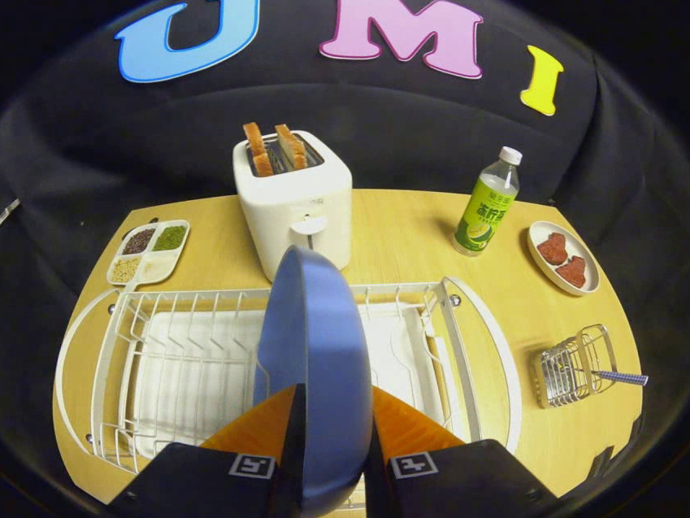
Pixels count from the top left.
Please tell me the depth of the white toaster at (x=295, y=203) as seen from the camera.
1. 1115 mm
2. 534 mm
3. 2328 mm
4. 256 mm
4

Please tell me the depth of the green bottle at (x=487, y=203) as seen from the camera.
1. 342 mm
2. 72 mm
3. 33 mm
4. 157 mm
1

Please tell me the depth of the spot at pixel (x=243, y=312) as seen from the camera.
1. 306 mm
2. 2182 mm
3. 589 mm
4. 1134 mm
1

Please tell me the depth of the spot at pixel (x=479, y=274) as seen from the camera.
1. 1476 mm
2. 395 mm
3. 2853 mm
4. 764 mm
2

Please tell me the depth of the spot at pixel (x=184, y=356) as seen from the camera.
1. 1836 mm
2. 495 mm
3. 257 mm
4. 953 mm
3

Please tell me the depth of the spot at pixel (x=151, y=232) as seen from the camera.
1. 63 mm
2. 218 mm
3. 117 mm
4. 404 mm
4

